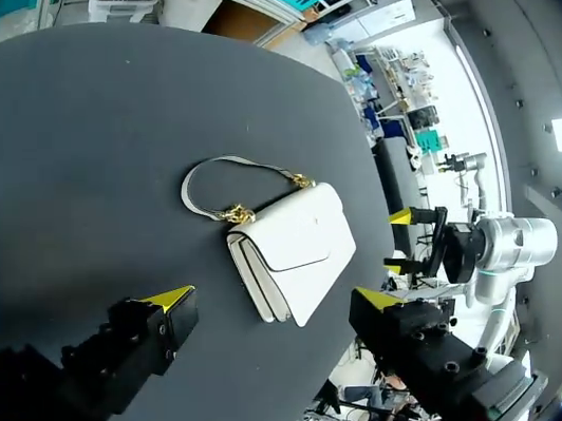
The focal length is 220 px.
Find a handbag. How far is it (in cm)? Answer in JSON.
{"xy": [291, 238], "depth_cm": 26.6}
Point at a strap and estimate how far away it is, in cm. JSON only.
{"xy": [186, 190], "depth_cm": 23.2}
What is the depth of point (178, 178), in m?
0.228
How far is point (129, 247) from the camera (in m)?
0.178
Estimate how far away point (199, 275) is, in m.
0.228
